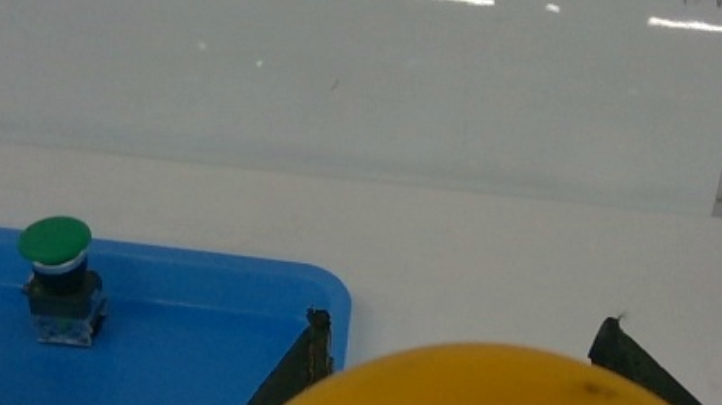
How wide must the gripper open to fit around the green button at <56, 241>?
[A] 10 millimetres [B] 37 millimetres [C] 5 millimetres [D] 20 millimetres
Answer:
B
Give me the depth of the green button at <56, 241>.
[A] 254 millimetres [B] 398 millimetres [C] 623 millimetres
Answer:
B
